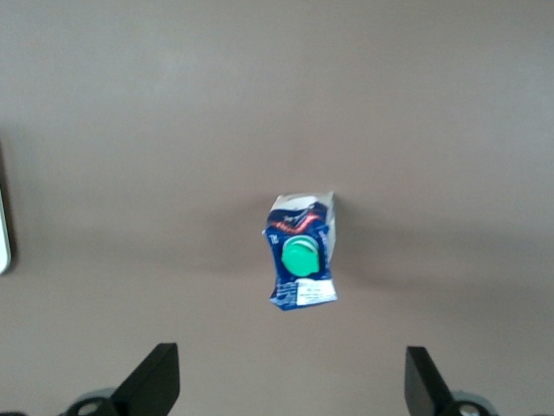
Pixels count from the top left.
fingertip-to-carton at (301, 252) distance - 0.174 metres.
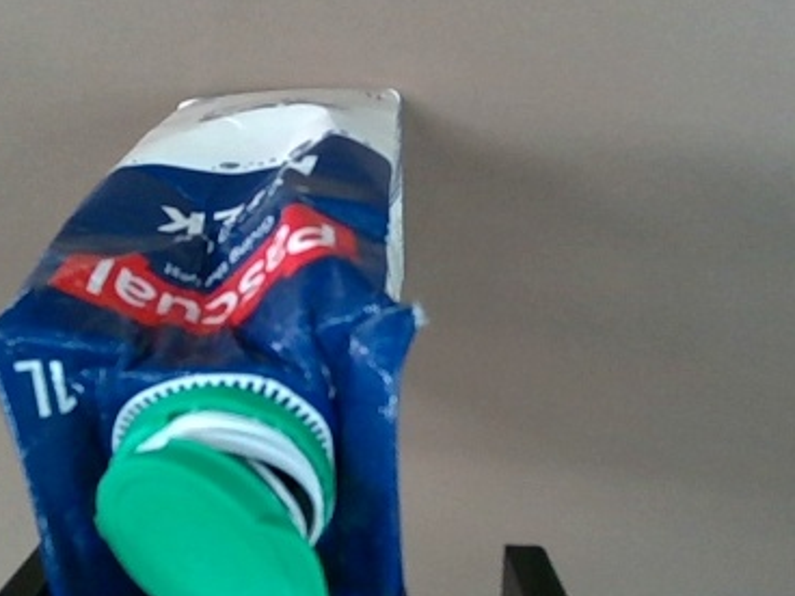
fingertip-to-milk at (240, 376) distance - 0.076 metres.
